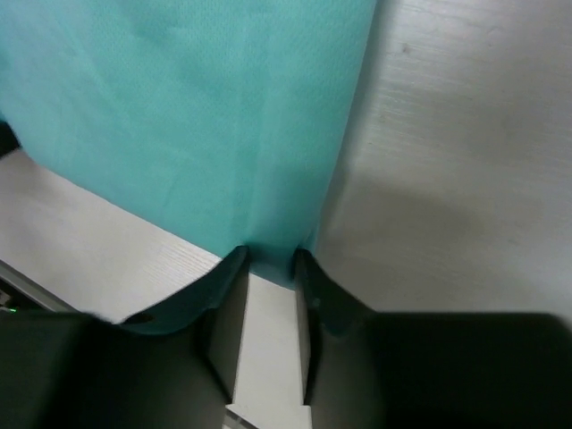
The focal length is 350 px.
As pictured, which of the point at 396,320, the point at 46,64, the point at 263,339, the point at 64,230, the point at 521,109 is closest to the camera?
the point at 396,320

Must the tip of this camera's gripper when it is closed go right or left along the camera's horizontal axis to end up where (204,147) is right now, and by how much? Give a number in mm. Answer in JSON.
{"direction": "left", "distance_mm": 28}

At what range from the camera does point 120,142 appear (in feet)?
0.558

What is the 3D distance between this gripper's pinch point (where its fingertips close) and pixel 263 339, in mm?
86

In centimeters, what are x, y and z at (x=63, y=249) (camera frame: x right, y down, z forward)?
(-19.5, 2.6, 30.3)

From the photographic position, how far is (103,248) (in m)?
0.262

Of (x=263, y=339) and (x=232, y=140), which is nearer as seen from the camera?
(x=232, y=140)

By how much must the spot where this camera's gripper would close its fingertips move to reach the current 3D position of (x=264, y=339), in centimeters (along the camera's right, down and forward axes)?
(-0.7, 5.6, 6.4)

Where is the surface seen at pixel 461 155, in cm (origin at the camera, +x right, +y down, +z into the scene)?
(5.3, -2.0, 10.6)

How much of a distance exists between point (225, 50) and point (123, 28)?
0.155ft

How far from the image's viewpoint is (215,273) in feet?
0.371

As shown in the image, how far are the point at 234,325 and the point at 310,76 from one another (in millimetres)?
87

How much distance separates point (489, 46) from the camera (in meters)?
0.089

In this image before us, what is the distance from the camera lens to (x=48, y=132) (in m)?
0.199

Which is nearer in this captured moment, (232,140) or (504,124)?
(504,124)

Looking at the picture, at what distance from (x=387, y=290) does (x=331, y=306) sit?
0.068 m

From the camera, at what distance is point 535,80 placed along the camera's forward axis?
0.088 metres

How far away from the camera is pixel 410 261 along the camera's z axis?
134 millimetres

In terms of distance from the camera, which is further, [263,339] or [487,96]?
[263,339]

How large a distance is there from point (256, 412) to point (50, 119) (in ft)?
0.818

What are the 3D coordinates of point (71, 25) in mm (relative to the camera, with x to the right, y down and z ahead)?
(-90, -81, 144)

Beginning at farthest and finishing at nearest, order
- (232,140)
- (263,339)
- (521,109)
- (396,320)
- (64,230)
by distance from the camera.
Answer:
(64,230), (263,339), (232,140), (521,109), (396,320)

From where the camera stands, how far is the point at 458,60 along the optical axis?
0.094 meters

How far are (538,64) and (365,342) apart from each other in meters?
0.088

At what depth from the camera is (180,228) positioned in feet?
0.602

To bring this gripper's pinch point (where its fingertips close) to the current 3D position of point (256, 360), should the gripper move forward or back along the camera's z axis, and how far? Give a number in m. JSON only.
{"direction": "forward", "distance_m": 0.082}

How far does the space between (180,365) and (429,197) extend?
0.093 m
